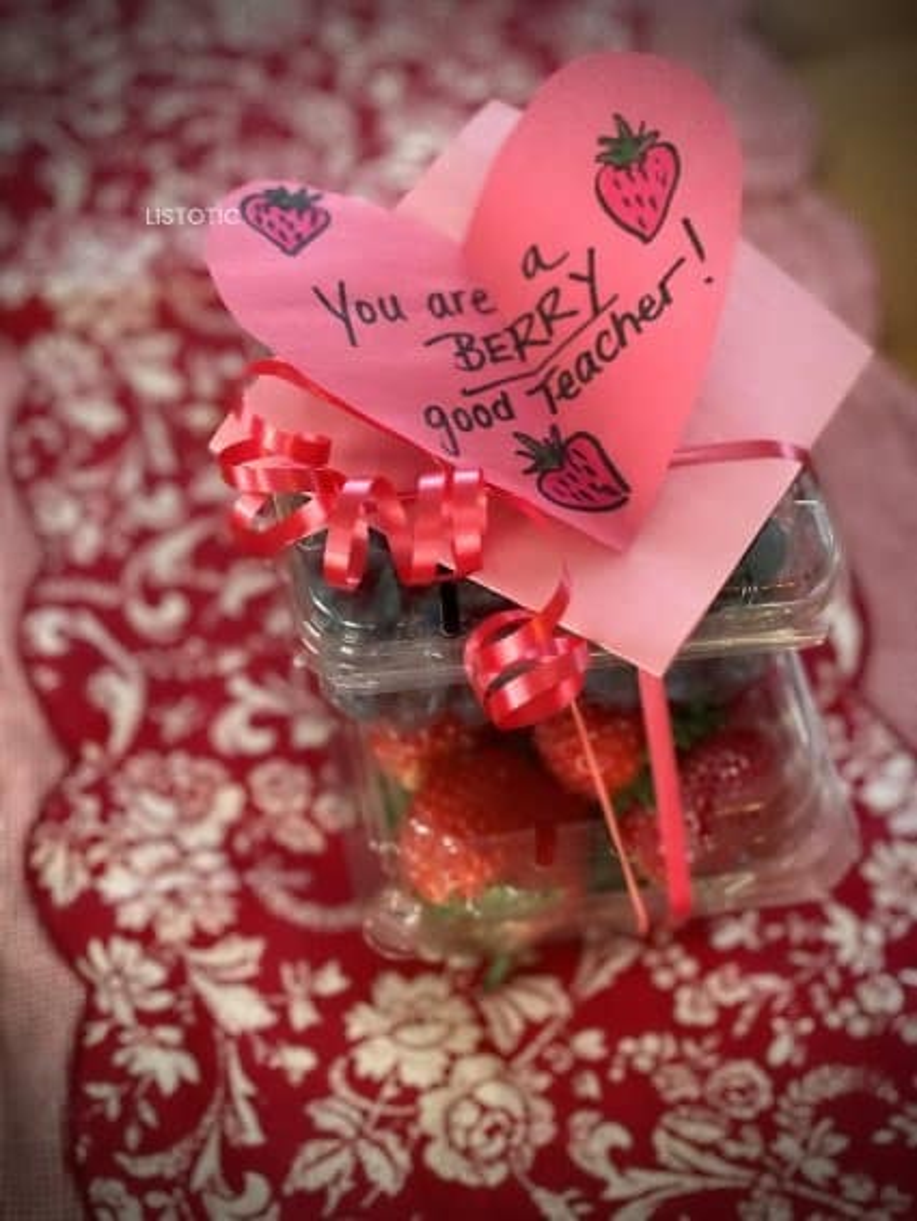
Would you mind estimating how wide the strawberry with green stem @ (486,829) is, in millimetres?
42 mm
Would the gift tag go between two walls 40 mm apart?
no
How far apart, point to point, are the gift tag @ (518,292) and the red curling ribbon @ (350,503), in millimetres?
Estimated: 64 mm.
What length does the plastic clamshell container @ (443,613) have, in millimetres?
About 113 mm, I think.
Judging from the image, how far is the strawberry with green stem @ (486,829) from the plastic clamshell container @ (443,613), in millimetres?
Somewhere around 55 mm.
